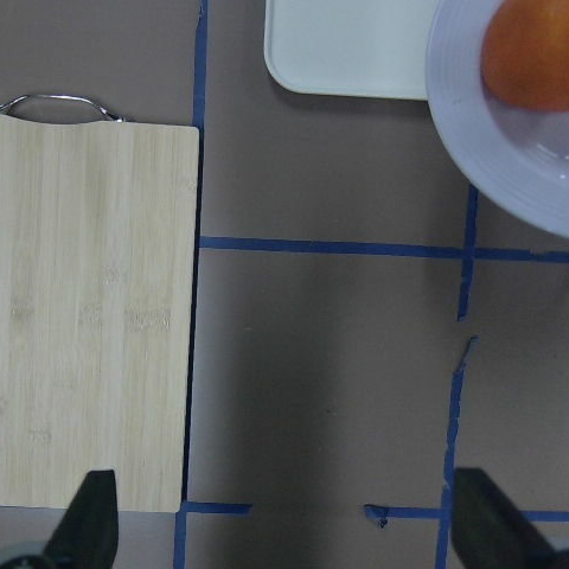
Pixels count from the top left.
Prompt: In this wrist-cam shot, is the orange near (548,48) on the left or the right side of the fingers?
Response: Right.

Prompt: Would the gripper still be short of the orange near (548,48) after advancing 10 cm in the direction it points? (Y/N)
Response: Y.

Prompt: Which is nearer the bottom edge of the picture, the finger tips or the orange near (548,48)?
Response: The finger tips.

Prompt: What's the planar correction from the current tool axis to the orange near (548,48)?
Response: 16.4 cm right, then 17.5 cm up.

